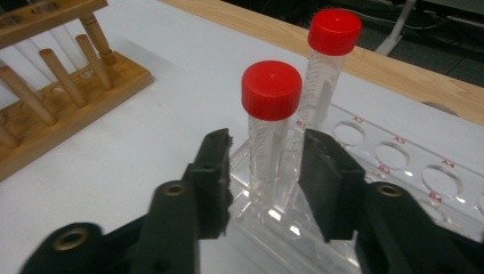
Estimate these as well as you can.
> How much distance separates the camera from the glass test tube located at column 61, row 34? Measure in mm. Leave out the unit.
224
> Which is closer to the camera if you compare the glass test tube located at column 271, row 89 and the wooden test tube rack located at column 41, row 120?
glass test tube
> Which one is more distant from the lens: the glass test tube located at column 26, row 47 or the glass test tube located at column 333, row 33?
glass test tube located at column 26, row 47
